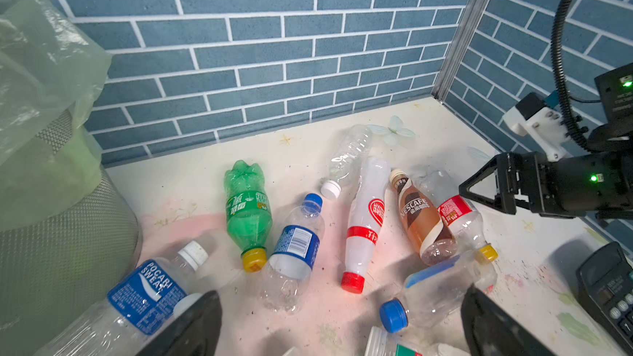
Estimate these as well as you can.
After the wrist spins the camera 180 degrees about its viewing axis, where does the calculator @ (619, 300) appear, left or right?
left
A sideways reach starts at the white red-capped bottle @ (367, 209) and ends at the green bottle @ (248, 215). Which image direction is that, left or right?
left
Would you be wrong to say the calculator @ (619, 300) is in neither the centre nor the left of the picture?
no
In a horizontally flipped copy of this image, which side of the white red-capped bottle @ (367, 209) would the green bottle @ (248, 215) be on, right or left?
right
